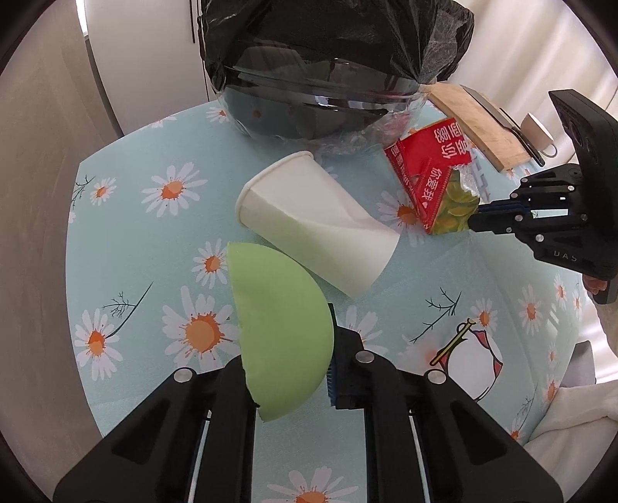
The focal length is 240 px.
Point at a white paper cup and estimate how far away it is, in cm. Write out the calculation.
Position in the image: (317, 232)
Edge pixels: (256, 175), (387, 263)
Apparent size = √((387 − 256)² + (263 − 175)²) = 158 px
True size ≈ 8.9 cm
Distance from the camera = focal length × true size ÷ apparent size = 240 × 8.9 ÷ 158 = 13.5 cm
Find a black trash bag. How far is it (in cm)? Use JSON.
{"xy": [332, 50], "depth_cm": 10.6}
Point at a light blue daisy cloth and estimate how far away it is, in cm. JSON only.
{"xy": [155, 240], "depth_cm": 17.2}
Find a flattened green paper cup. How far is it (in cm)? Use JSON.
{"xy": [280, 329], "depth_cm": 7.4}
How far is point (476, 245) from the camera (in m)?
0.211
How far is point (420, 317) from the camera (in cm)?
17.2
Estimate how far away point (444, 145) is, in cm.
17.9
